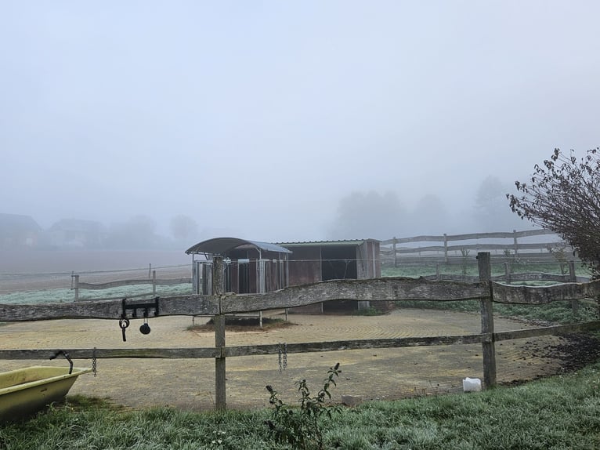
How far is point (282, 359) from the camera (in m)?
3.898
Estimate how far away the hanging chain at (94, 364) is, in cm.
390.6
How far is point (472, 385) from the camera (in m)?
4.340
